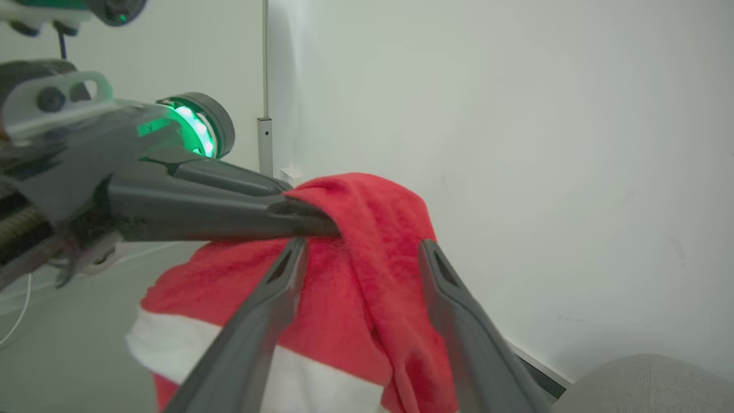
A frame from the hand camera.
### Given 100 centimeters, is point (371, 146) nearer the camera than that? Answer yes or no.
Yes.

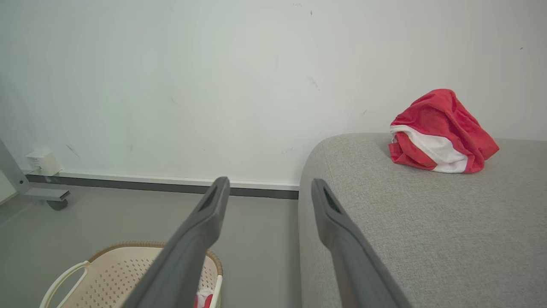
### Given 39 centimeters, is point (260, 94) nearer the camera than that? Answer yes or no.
No.

